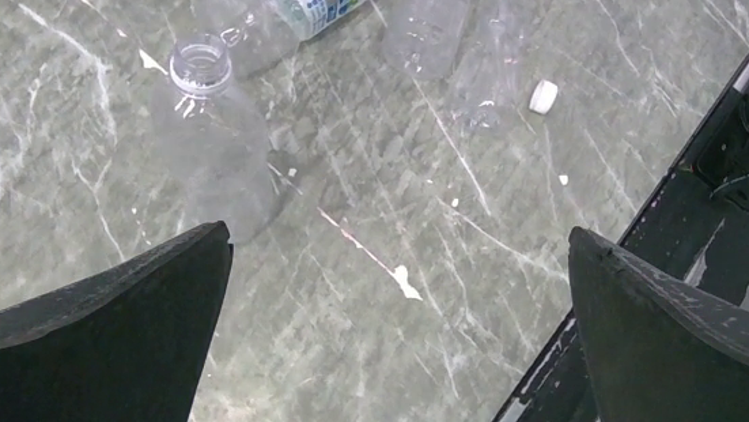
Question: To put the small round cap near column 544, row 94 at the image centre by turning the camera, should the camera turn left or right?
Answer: right

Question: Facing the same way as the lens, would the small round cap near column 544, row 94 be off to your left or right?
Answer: right

